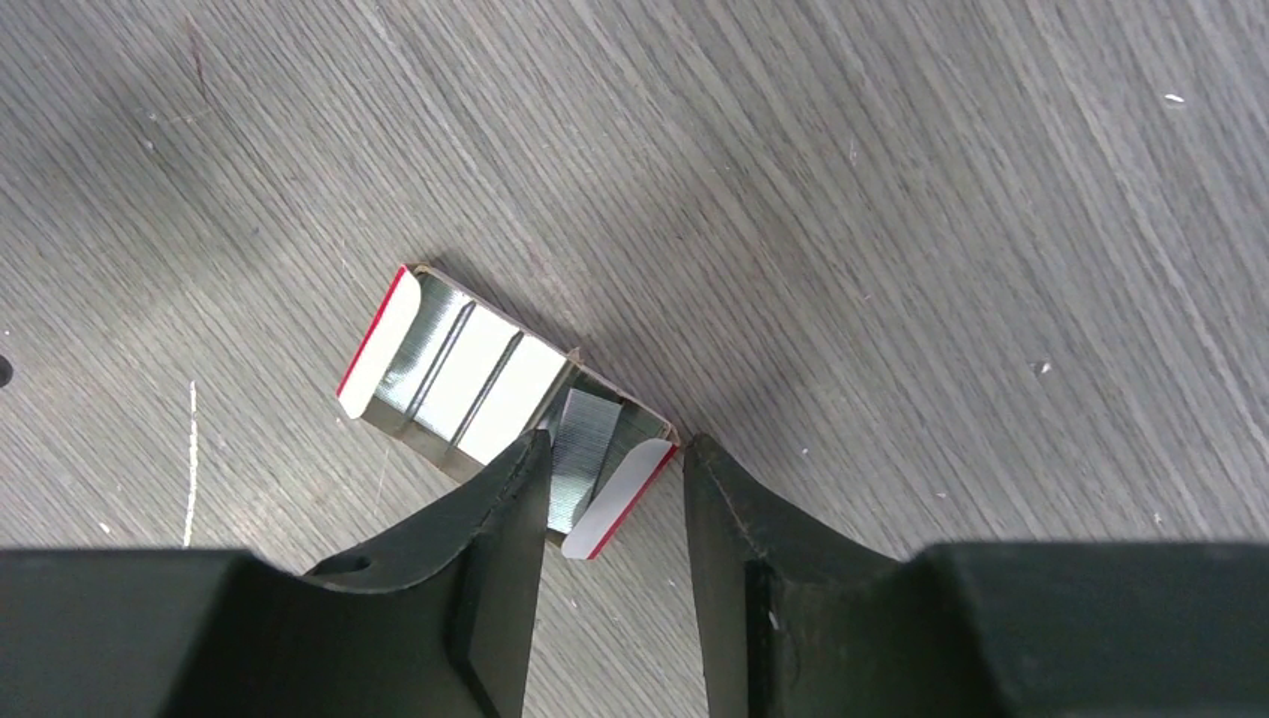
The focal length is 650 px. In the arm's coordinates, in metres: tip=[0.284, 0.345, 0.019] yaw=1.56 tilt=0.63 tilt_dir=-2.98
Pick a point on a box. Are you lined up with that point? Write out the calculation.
Box: pixel (455, 380)
Spot straight below the gripper: (614, 443)
Error right in the picture ~ -0.038 m
Error up in the picture ~ 0.014 m
Picture right, in the arm's axes = (cos(yaw), sin(yaw)) = (cos(1.56), sin(1.56)) = (0.011, 1.000)
Picture up, in the arm's axes = (-sin(yaw), cos(yaw)) = (-1.000, 0.011)
Move = error right * picture right + error up * picture up = -0.038 * (0.011, 1.000) + 0.014 * (-1.000, 0.011) = (-0.014, -0.038) m
New position = tip + move = (0.284, 0.345) + (-0.014, -0.038) = (0.270, 0.307) m
Length of the move = sqrt((-0.014)**2 + (-0.038)**2) = 0.040 m
Lined up (within 0.02 m)? 0.040 >= 0.02, so no
